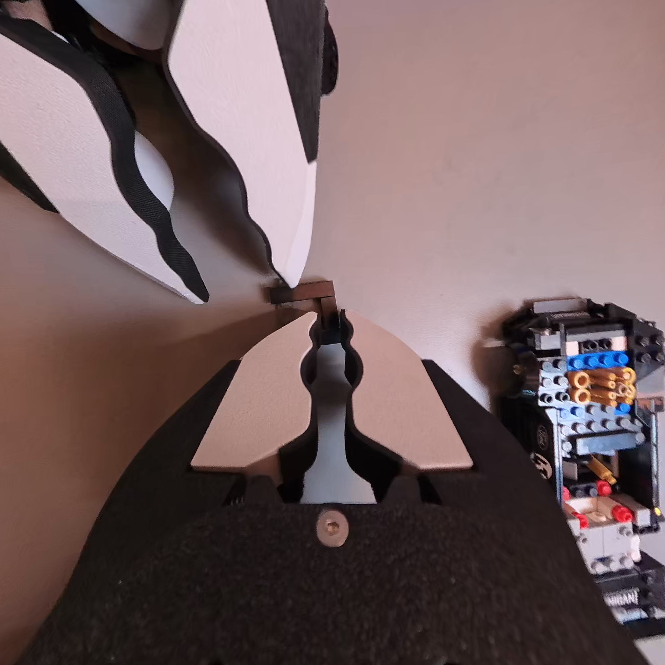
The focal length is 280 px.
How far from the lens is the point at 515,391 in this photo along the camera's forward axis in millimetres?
143

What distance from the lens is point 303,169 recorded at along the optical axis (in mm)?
87

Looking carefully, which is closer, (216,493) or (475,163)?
(216,493)

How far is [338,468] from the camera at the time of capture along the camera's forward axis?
0.499 ft

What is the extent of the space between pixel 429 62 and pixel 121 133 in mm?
156

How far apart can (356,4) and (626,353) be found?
0.733ft

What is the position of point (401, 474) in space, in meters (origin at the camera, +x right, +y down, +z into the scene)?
(0.016, 0.033, 0.065)

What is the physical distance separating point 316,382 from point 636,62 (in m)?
0.254

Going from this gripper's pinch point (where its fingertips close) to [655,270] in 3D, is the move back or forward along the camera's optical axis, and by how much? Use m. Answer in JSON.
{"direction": "forward", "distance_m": 0.020}

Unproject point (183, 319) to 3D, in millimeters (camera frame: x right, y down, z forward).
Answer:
(-76, -7, 142)

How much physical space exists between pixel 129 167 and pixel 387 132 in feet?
0.401

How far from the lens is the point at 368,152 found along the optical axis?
0.147 meters

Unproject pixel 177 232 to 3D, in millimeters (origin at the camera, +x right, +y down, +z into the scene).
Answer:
(-78, -50, 140)

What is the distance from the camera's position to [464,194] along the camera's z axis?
15.2cm

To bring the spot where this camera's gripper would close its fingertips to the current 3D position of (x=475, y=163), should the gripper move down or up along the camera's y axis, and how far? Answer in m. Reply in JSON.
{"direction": "up", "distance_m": 0.084}

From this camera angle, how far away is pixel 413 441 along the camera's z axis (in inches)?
2.70

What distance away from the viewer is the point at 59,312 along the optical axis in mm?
136

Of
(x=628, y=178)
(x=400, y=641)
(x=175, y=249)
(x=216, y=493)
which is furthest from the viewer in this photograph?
(x=628, y=178)

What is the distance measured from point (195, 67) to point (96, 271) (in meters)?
0.114

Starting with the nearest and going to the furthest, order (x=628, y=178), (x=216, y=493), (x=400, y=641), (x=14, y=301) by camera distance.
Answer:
1. (x=400, y=641)
2. (x=216, y=493)
3. (x=14, y=301)
4. (x=628, y=178)

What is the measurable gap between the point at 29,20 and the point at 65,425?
15.3cm

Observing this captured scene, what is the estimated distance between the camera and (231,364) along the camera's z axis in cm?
9.4

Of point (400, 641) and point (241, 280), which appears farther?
point (241, 280)

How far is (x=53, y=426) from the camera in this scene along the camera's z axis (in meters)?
0.138

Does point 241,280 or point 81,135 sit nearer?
point 81,135

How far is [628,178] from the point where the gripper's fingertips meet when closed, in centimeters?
18.9

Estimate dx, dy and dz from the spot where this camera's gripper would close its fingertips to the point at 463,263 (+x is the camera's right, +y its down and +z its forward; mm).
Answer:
(72, -30, 10)
